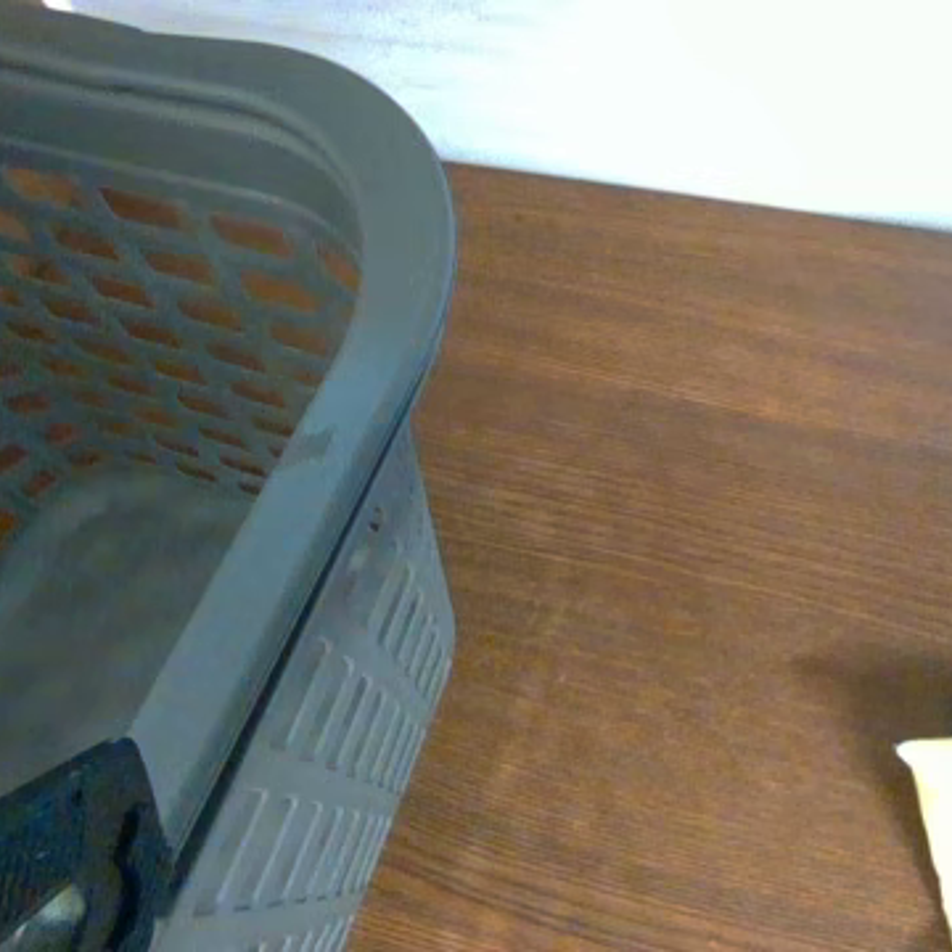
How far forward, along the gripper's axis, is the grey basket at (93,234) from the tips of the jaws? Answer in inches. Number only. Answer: 8.1
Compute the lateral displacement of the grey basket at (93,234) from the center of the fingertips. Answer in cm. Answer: left: 15.4
